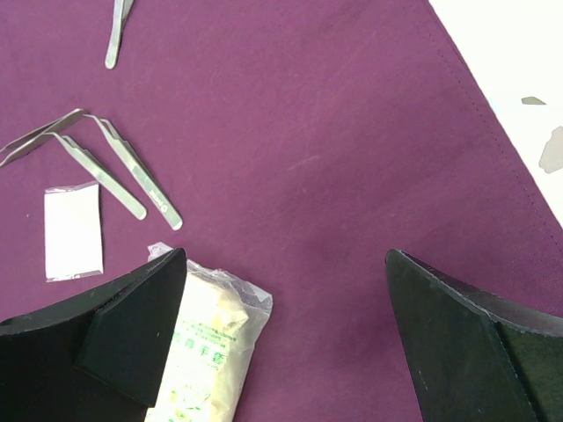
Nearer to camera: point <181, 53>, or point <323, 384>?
The nearer to the camera, of point <181, 53> and point <323, 384>, is point <323, 384>.

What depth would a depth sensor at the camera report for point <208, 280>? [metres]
Point <208, 280> has a depth from the camera of 0.20 metres.

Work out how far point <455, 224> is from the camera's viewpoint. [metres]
The distance from the camera to point <455, 224> is 0.17 metres.

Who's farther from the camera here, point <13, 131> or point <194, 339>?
Ranking point <13, 131> and point <194, 339> by depth, the farther comes out as point <13, 131>.

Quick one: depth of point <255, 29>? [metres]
Point <255, 29> sits 0.22 metres from the camera.

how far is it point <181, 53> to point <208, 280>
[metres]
Point <208, 280> lies at a distance from point <181, 53> of about 0.16 metres.

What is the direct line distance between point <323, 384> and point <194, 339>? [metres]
Taking depth into account, point <323, 384> and point <194, 339> are 0.07 metres apart.

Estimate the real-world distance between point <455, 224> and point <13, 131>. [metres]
Point <13, 131> lies at a distance from point <455, 224> of about 0.36 metres.

